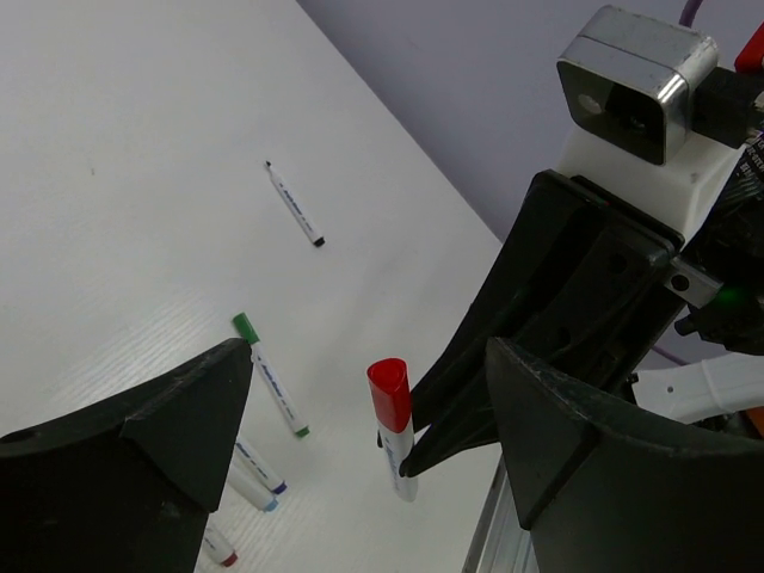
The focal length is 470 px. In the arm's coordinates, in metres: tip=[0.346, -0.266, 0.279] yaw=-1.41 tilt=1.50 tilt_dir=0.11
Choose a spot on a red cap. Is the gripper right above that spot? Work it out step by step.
Red cap: at (388, 379)
Spot straight below the gripper: (161, 485)
Offset right in the picture ≈ 0.008 m
Offset up in the picture ≈ -0.009 m (as if seen from straight overhead; perspective puts the point's pixel above the landing spot)
Picture right, in the arm's axes = (cos(yaw), sin(yaw)) = (cos(-1.41), sin(-1.41)) = (0.160, -0.987)
Picture up, in the arm's axes = (-sin(yaw), cos(yaw)) = (0.987, 0.160)
Move = offset right · picture right + offset up · picture up = 0.008 · (0.160, -0.987) + (-0.009) · (0.987, 0.160) = (-0.008, -0.009) m
Target = tip + move = (0.346, -0.266) + (-0.008, -0.009) = (0.338, -0.275) m
Length of the move = √((-0.008)² + (-0.009)²) = 0.012 m
Lined up (within 0.02 m)? 0.012 < 0.02, so yes
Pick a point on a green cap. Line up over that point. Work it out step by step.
Green cap: at (242, 322)
Spot straight below the gripper: (161, 485)
Offset right in the picture ≈ 0.033 m
Offset up in the picture ≈ 0.141 m
Picture right, in the arm's axes = (cos(yaw), sin(yaw)) = (cos(-1.41), sin(-1.41)) = (0.160, -0.987)
Picture up, in the arm's axes = (-sin(yaw), cos(yaw)) = (0.987, 0.160)
Move = offset right · picture right + offset up · picture up = 0.033 · (0.160, -0.987) + 0.141 · (0.987, 0.160) = (0.144, -0.010) m
Target = tip + move = (0.346, -0.266) + (0.144, -0.010) = (0.490, -0.276) m
Length of the move = √(0.144² + (-0.010)²) = 0.144 m
Lined up already (within 0.02 m)? 0.144 ≥ 0.02, so no
